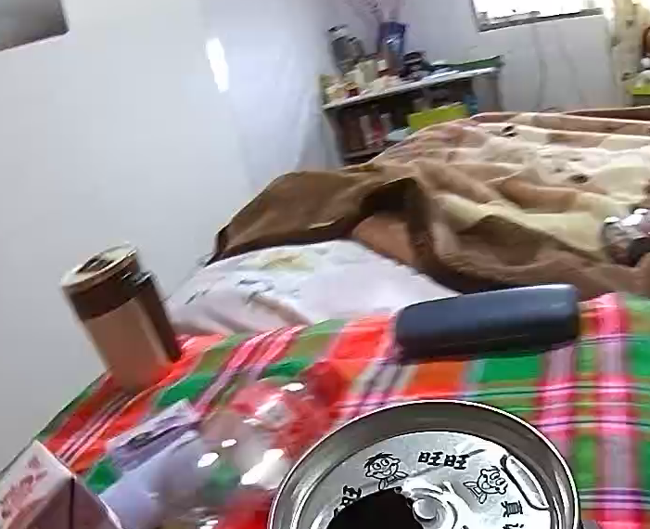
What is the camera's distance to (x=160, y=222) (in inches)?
66.86

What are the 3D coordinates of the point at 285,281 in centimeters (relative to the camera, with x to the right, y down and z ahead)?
(-5.9, 2.4, 84.2)

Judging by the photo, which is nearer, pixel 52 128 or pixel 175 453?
pixel 175 453

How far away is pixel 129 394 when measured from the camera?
0.548 meters

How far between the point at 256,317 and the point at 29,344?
832 mm

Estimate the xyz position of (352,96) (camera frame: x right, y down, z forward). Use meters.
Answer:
(0.102, -0.772, 2.540)

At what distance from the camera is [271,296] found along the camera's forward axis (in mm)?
786

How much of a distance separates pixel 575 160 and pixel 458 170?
0.824 ft

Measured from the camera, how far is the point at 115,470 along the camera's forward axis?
0.348 metres

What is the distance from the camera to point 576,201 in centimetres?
84.7

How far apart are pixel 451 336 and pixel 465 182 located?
2.172ft

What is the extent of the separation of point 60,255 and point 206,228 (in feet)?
1.858

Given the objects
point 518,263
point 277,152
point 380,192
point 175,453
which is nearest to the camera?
point 175,453

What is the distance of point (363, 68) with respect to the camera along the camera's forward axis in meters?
2.585

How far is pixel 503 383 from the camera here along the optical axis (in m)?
0.354

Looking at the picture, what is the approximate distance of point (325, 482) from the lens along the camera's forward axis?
0.090 m

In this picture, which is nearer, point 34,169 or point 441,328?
point 441,328

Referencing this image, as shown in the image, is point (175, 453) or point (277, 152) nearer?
point (175, 453)

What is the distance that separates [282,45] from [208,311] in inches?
71.56

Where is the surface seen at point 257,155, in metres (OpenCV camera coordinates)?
(-0.261, -0.414, 2.130)

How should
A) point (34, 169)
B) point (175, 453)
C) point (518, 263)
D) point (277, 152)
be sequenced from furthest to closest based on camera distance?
1. point (277, 152)
2. point (34, 169)
3. point (518, 263)
4. point (175, 453)

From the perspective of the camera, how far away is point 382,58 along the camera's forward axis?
267.4 centimetres

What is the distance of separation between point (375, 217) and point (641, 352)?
66.9 cm
